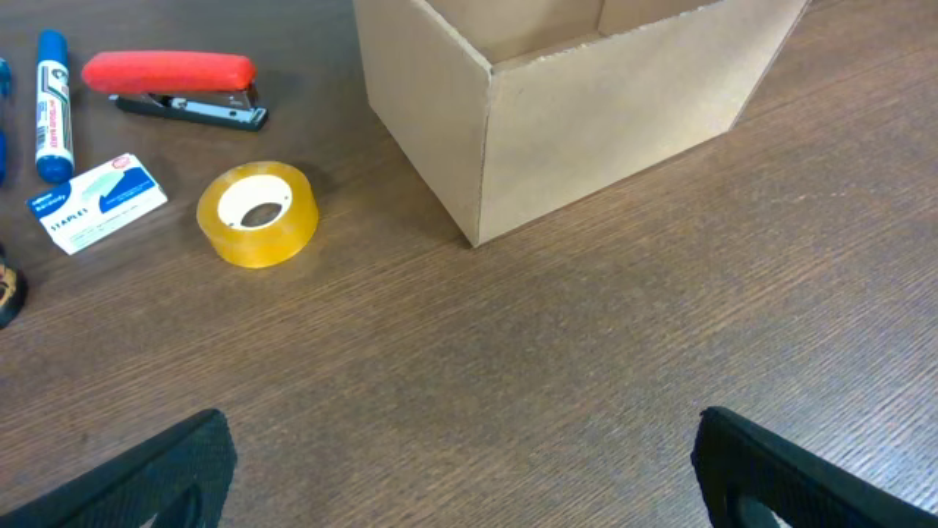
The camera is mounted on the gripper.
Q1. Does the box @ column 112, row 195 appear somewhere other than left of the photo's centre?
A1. no

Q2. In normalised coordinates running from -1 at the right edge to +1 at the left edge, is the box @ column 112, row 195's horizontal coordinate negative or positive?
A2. positive

